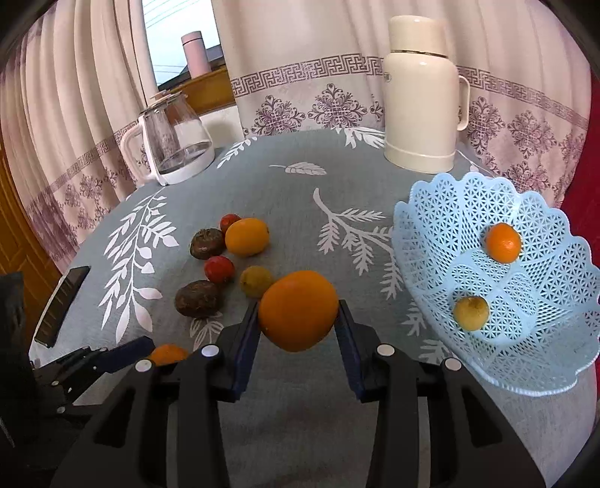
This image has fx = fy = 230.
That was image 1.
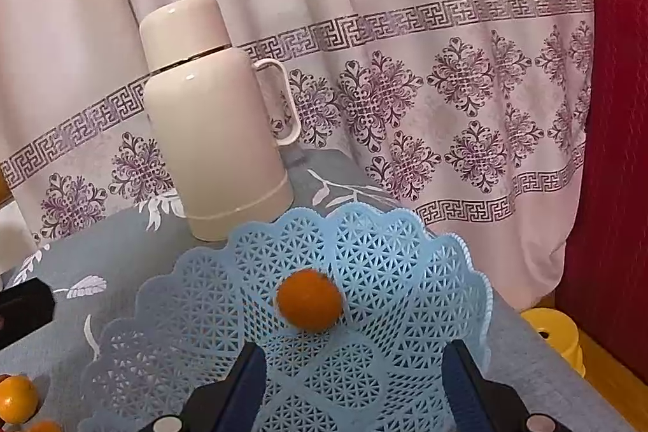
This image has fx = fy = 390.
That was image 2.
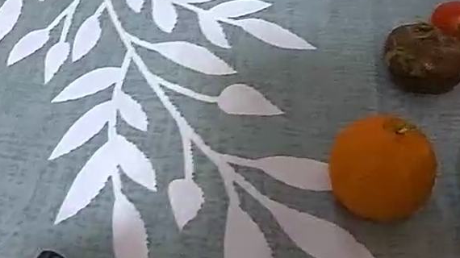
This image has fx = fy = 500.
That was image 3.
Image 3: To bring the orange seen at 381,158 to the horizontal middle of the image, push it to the left.
